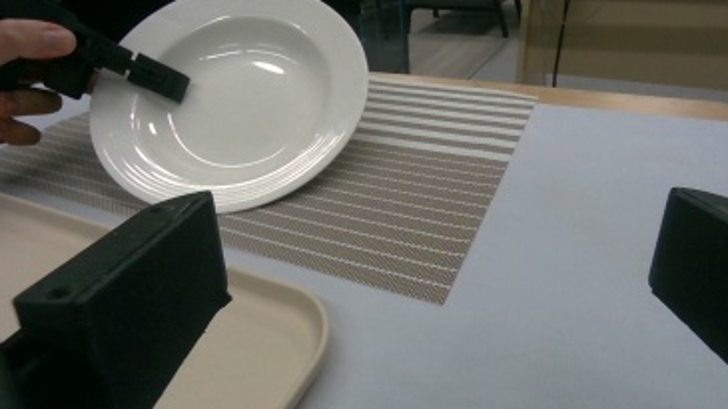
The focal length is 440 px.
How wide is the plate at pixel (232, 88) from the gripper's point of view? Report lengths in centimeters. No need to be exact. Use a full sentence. The real-world width of the plate at pixel (232, 88) is close to 21 cm.
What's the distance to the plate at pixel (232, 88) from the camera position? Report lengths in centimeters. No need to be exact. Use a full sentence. The plate at pixel (232, 88) has a depth from the camera of 36 cm.
